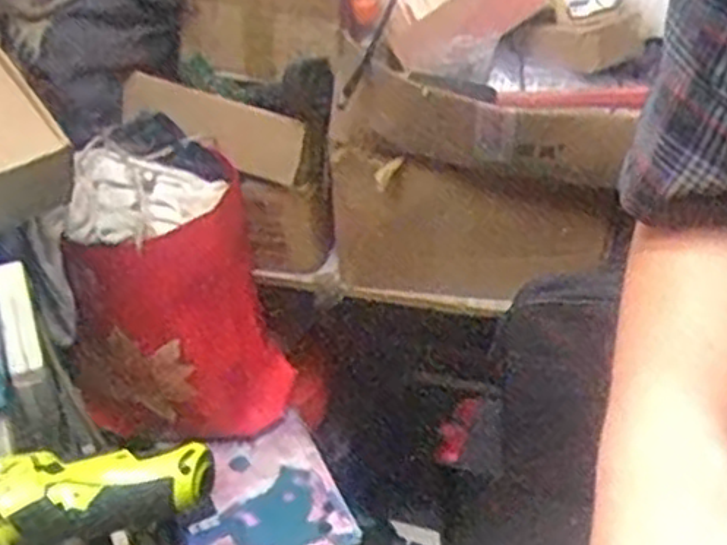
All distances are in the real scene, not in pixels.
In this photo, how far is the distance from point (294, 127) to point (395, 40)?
27.3cm

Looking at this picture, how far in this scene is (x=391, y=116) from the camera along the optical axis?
1140 mm

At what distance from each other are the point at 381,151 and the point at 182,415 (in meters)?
0.50

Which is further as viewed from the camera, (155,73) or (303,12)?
(155,73)

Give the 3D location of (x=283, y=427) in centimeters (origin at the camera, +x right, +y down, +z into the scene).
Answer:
(-11.9, 22.9, 139.8)

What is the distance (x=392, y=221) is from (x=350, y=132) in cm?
13.1

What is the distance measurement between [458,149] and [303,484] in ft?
1.72

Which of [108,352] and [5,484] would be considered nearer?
[5,484]

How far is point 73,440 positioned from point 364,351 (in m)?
0.54

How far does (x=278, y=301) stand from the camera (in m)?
1.44

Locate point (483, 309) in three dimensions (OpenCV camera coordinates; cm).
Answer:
(17.0, 5.2, 133.7)

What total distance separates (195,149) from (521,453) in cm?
62.5

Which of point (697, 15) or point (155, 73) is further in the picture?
point (155, 73)

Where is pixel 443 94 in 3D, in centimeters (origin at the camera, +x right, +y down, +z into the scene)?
(9.1, -20.1, 107.2)

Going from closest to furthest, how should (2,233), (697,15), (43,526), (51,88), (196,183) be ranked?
(697,15), (43,526), (2,233), (196,183), (51,88)

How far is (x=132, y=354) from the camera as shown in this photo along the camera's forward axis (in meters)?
1.30

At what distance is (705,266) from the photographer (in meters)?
0.35

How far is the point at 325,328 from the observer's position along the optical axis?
1.52 m

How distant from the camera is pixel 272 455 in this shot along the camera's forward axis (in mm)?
1362

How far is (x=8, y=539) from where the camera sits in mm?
557

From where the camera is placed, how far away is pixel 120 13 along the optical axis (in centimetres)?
142.9

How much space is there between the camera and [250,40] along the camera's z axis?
133.7 cm

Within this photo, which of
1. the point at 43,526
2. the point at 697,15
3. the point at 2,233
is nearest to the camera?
the point at 697,15
